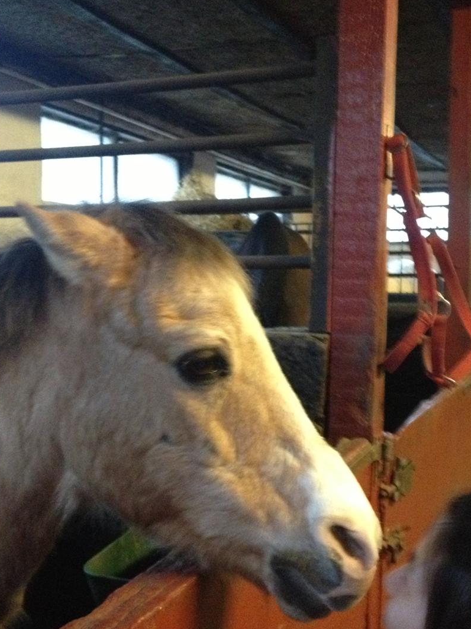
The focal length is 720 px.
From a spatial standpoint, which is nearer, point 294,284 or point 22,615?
point 22,615

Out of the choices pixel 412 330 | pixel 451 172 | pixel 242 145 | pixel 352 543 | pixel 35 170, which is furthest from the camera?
pixel 35 170

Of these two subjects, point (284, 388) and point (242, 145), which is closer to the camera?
point (284, 388)

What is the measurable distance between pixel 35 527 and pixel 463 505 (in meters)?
0.78

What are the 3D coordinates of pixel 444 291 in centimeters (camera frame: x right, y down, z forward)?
(115, -13, 402)

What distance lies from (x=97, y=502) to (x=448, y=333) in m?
2.21

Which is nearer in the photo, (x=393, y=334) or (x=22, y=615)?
(x=22, y=615)

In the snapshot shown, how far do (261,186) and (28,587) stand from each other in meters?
10.0

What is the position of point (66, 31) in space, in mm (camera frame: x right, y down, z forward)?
(-1122, -1868, 4904)

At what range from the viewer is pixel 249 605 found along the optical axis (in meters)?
1.17

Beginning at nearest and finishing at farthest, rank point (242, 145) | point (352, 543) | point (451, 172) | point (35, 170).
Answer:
point (352, 543), point (242, 145), point (451, 172), point (35, 170)

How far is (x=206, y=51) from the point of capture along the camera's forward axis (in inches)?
203

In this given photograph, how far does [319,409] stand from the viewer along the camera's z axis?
1.85 meters

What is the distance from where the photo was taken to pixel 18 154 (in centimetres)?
246

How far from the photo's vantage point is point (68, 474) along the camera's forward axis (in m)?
1.31

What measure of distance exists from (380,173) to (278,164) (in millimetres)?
9519

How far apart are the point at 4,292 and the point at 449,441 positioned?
182 centimetres

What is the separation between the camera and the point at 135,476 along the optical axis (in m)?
1.25

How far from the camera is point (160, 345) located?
1238 mm

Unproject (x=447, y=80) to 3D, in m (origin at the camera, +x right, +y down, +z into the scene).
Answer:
(1.73, -1.90, 6.08)

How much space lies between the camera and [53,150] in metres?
2.46

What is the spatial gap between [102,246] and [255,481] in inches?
19.3

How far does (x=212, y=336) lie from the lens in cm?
122
